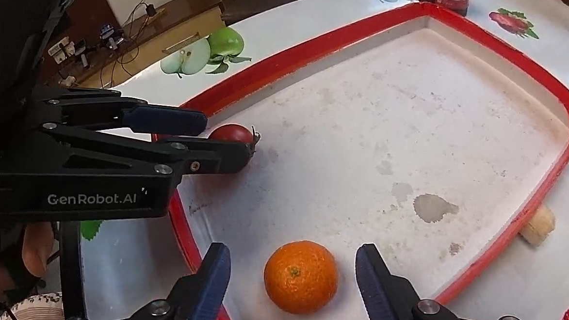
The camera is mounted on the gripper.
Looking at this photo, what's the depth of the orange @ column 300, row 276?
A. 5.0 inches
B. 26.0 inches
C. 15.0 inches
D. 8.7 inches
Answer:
A. 5.0 inches
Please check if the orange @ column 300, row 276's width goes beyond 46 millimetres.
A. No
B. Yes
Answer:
A. No
